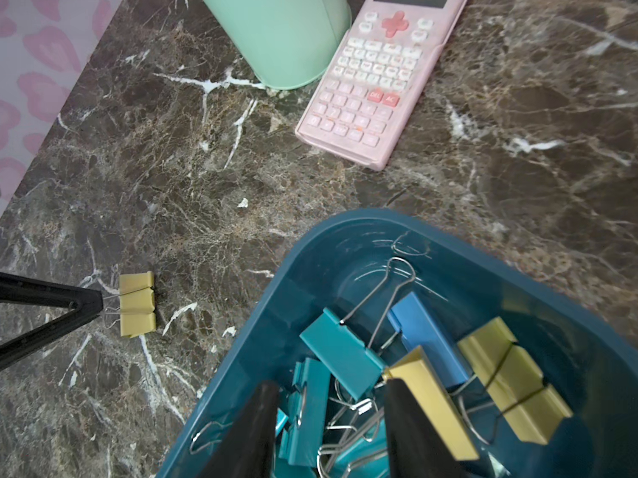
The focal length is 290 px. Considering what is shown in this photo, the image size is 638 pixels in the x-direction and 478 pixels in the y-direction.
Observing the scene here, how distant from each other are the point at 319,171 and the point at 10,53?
18.86 inches

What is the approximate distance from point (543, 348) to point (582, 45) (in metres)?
0.187

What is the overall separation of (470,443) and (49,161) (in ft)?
1.786

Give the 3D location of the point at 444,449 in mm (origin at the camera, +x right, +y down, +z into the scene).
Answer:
(29, 45, 66)

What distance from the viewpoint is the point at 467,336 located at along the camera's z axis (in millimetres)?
158

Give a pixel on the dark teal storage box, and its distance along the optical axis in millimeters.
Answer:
(363, 230), 155 millimeters

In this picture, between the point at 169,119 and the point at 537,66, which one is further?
the point at 169,119

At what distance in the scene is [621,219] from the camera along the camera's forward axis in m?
0.157

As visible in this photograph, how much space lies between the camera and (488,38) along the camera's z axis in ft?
0.683

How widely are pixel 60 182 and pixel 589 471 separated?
0.541 metres

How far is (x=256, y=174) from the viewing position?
10.23 inches

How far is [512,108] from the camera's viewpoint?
0.191 m

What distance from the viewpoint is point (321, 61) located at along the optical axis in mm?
249

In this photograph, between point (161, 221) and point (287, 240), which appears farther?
point (161, 221)

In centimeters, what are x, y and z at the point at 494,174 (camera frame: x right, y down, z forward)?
(11.7, -4.0, 18.7)

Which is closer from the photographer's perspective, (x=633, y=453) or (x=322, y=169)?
(x=633, y=453)

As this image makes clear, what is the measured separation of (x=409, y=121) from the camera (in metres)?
0.216

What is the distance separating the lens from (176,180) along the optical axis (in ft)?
0.972
